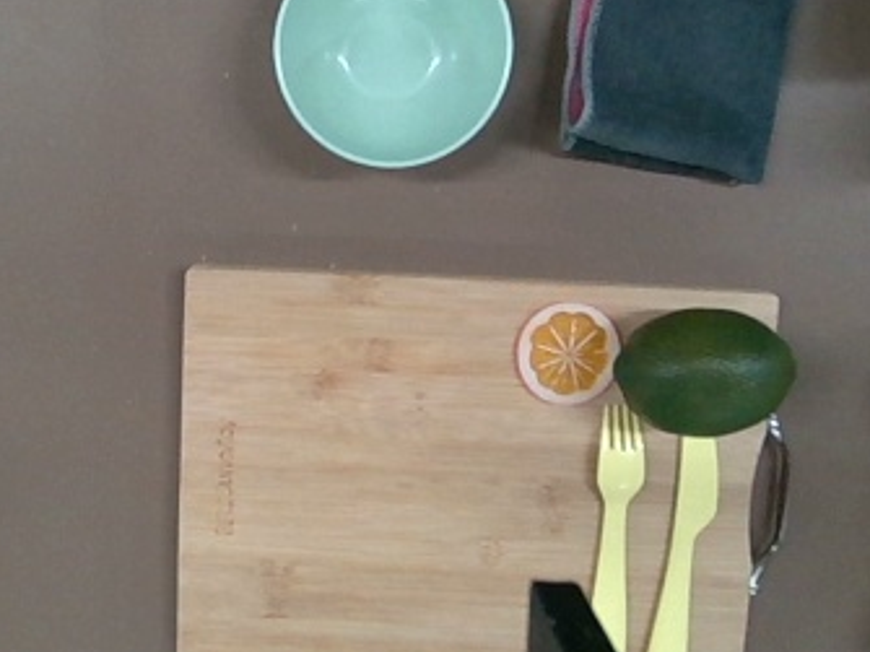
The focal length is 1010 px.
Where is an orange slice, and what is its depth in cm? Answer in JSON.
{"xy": [570, 344], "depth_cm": 55.6}
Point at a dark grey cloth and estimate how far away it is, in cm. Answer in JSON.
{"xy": [679, 50], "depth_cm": 53.5}
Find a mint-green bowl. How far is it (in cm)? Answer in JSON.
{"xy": [396, 37], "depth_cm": 54.7}
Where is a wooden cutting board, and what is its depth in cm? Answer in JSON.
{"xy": [380, 492], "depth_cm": 57.5}
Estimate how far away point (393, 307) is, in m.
0.562
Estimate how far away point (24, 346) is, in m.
0.588
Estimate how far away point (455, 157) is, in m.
0.565
